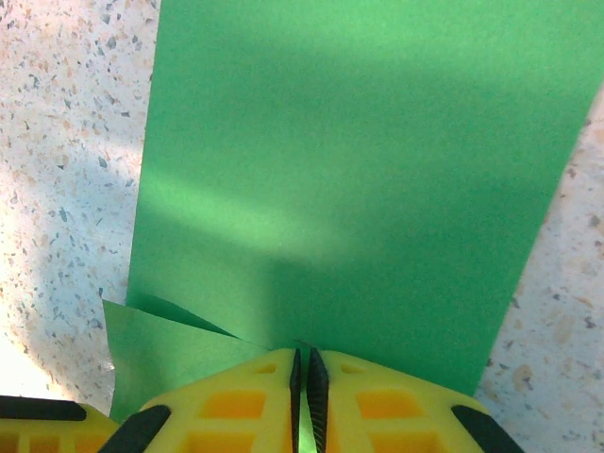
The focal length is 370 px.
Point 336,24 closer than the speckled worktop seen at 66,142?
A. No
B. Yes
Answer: B
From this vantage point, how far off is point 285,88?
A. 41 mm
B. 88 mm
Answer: B
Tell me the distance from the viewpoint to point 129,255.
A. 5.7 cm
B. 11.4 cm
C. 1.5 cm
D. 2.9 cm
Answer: B
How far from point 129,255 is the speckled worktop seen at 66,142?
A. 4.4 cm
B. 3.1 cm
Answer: A
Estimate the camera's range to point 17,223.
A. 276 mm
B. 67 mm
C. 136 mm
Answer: C
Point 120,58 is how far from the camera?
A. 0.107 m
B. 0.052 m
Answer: A
